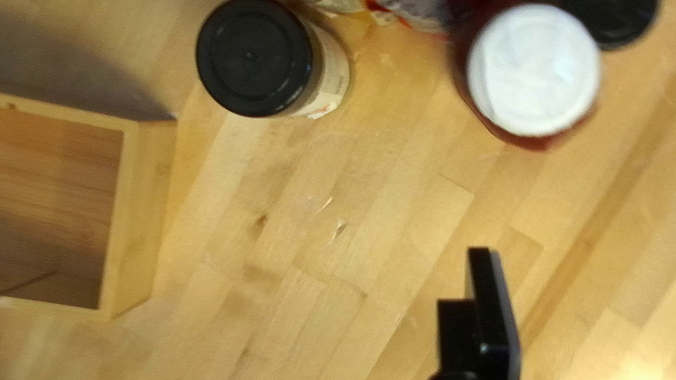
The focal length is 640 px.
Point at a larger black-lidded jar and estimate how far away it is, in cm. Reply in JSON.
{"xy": [274, 62], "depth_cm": 29.2}
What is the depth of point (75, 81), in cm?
42.8
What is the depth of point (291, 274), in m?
0.44
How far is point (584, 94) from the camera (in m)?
0.26
